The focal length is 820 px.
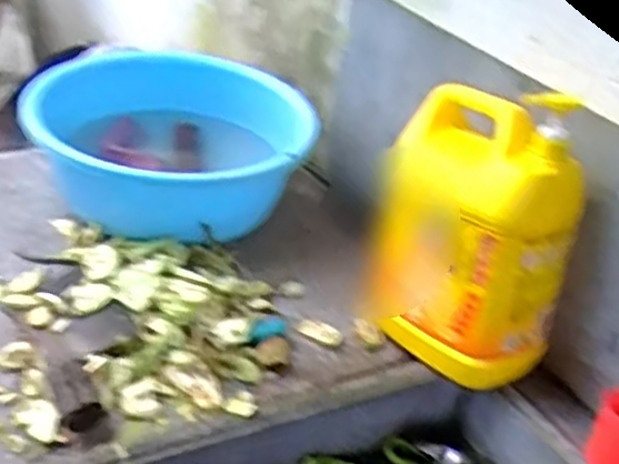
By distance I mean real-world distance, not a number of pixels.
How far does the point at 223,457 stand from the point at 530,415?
32.9 centimetres

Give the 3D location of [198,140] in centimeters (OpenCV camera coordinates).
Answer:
(-17.4, -14.3, 127.3)

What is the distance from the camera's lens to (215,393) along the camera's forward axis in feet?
2.813

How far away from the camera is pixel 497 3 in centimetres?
91.6

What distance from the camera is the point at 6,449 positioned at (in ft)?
2.473

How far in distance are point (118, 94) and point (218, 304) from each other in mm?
389

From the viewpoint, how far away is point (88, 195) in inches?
42.97

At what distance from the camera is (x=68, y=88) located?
3.546 feet

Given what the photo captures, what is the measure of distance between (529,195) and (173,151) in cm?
61.8

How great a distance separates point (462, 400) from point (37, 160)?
714 mm

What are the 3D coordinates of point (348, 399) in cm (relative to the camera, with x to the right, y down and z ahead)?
(4.0, 17.3, 84.8)

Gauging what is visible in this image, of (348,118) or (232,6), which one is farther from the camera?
(232,6)

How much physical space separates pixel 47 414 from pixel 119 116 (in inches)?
19.77

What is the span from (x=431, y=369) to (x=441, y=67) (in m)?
0.403

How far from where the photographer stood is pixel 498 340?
843mm

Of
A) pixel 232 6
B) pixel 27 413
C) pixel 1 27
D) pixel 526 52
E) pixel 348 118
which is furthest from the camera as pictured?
pixel 1 27

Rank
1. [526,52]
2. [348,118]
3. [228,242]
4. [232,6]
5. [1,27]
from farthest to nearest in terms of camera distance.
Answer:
[1,27], [232,6], [348,118], [228,242], [526,52]

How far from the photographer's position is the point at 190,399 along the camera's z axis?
83.9cm

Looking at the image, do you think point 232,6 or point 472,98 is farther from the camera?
point 232,6

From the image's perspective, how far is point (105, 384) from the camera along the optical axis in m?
0.830

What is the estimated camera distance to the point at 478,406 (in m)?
0.903

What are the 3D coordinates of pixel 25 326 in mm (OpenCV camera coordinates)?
(-312, 104, 885)

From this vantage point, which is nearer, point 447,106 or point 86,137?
point 447,106
